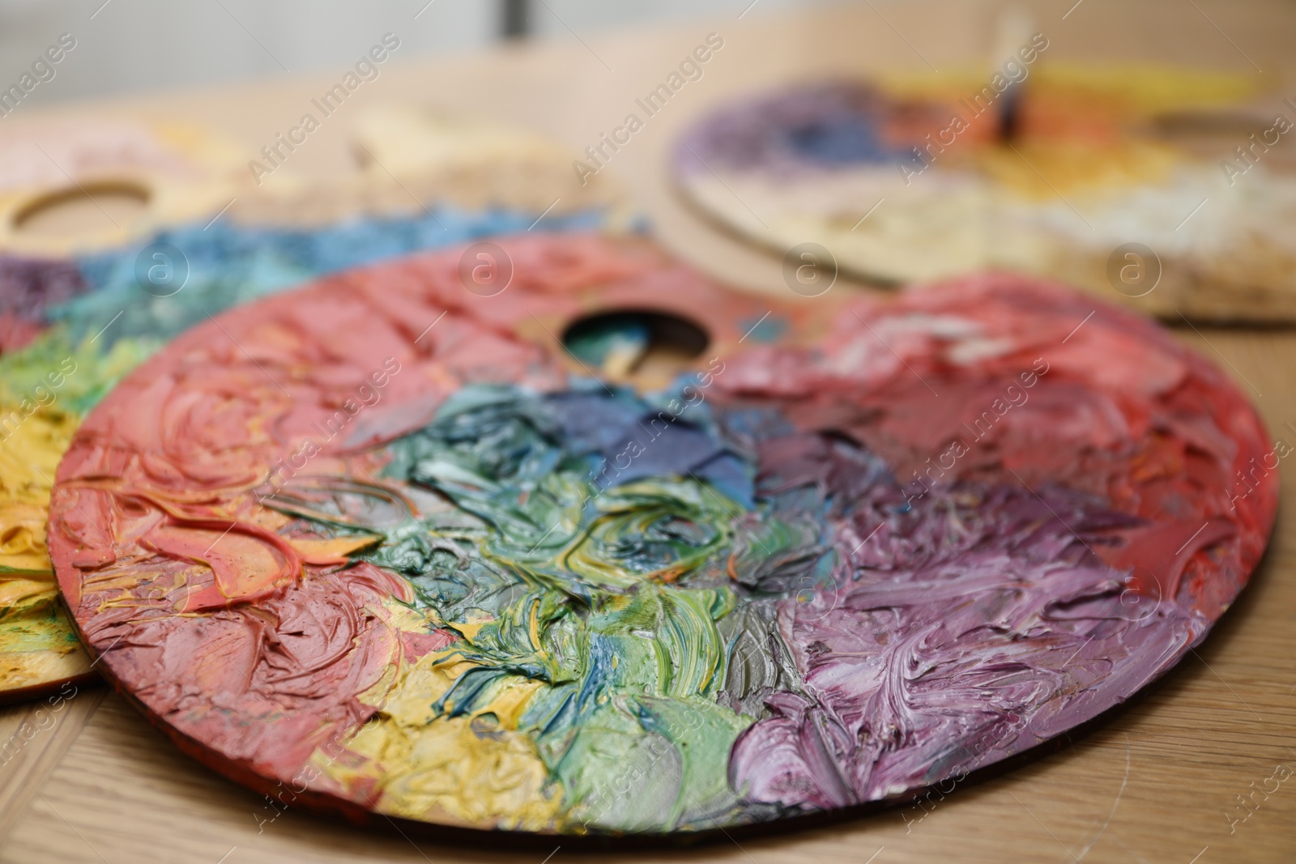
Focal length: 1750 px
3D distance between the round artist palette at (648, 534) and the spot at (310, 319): 0.130 metres
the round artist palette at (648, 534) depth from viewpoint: 0.423 metres
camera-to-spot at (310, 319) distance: 0.492 metres
